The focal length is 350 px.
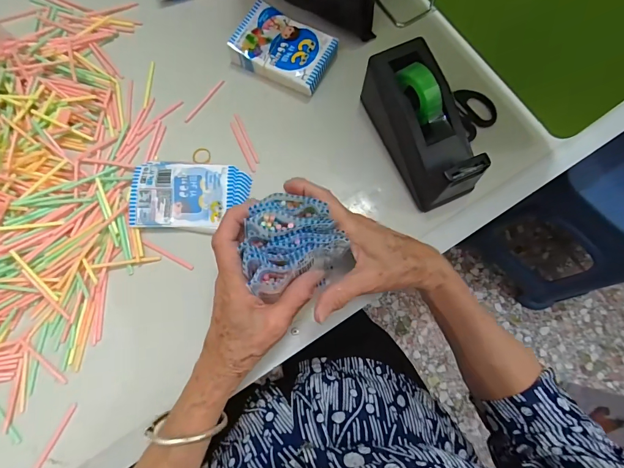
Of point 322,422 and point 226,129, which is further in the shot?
point 226,129

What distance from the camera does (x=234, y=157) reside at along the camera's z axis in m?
0.386

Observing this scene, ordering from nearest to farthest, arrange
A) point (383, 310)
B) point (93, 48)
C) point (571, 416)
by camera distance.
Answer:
point (571, 416) < point (93, 48) < point (383, 310)

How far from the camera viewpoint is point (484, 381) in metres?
0.321

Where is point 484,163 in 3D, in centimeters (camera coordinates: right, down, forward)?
(15.2, -6.2, 31.0)

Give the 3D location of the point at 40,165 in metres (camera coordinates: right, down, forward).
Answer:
(-0.290, -0.073, 0.374)

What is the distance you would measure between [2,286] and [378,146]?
399 mm

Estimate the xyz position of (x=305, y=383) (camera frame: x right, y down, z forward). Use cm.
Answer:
(-0.8, 17.6, 41.3)

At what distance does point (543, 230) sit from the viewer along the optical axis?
1.013m

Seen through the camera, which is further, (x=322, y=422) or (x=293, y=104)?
(x=293, y=104)

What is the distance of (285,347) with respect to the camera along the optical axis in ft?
1.113

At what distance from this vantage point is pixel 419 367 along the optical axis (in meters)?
0.925

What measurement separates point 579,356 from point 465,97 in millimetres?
926

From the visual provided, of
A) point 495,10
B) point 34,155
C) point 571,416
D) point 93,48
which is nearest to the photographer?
point 571,416

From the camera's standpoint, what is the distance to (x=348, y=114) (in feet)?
1.291

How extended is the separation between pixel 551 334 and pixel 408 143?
2.980 feet

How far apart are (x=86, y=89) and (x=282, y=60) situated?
0.727 feet

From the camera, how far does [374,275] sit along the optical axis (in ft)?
0.941

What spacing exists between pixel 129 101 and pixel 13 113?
0.367ft

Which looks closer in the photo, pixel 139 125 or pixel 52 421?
pixel 52 421

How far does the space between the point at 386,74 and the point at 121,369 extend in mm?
378

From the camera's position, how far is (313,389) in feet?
1.306

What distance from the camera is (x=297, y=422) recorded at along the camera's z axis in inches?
13.98
